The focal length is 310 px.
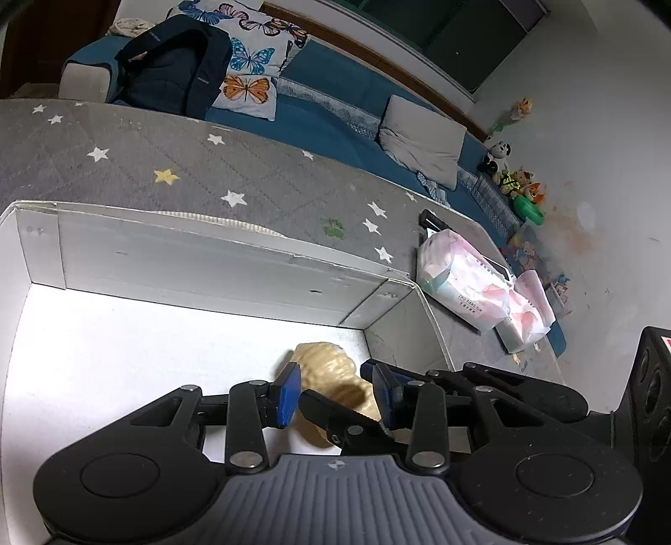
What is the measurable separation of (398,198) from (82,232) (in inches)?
17.60

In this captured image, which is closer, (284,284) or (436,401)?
(436,401)

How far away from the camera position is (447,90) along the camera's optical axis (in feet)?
6.959

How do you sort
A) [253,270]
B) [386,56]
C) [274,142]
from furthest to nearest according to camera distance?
[386,56] → [274,142] → [253,270]

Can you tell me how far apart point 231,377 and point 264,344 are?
0.035 meters

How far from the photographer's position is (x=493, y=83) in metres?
2.099

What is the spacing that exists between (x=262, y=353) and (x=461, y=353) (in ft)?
0.754

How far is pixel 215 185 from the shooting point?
0.277 m

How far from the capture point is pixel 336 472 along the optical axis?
57 mm

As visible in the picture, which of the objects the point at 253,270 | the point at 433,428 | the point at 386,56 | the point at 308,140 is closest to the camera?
the point at 433,428

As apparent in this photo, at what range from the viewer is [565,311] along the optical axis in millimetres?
1533

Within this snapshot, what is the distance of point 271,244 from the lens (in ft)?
0.566

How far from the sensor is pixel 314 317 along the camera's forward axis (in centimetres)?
23.2

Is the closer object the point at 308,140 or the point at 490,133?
the point at 308,140

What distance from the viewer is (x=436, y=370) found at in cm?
20.0

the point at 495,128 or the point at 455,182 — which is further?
the point at 495,128

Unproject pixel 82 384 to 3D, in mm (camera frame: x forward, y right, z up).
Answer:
(124, -141, -50)

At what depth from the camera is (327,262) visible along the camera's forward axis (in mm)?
190

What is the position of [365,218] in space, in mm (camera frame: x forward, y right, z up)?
(384, 35, 95)

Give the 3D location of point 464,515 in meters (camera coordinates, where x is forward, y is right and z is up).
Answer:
(0.042, 0.023, -0.040)

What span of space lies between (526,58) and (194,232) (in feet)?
10.205

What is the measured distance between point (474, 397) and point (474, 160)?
7.905ft

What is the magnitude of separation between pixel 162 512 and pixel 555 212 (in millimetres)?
2351
